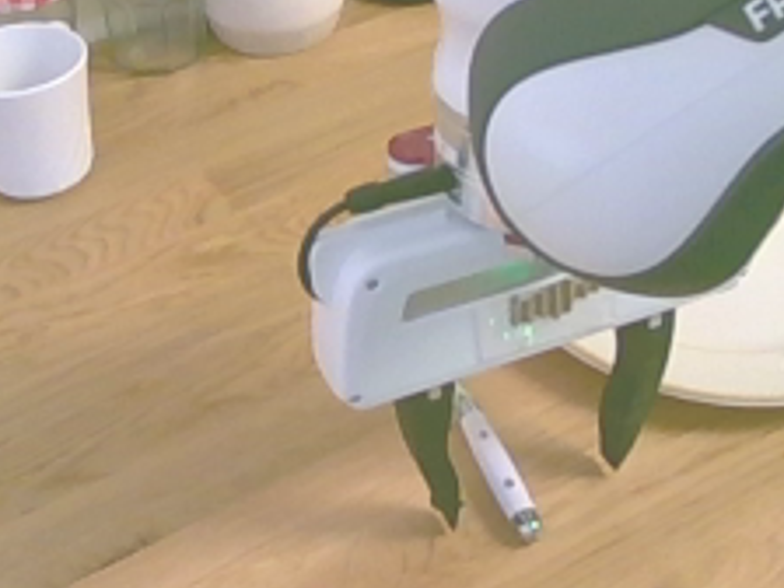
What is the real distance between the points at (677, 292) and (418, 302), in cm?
17.3
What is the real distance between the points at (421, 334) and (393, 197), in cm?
6.0
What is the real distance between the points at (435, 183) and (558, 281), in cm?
7.3
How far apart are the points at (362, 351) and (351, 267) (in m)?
0.039
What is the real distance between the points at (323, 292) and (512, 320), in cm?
8.2
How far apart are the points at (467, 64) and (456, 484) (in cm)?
21.2
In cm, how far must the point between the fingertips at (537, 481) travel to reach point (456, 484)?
5.4
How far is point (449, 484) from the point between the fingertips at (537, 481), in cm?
5.8
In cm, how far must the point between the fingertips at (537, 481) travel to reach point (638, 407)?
6.1
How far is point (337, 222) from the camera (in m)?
0.533
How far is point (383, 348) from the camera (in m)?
0.551
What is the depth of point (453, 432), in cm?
60.1
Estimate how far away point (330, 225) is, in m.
0.531
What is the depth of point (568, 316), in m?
0.581
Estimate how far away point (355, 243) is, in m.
0.534
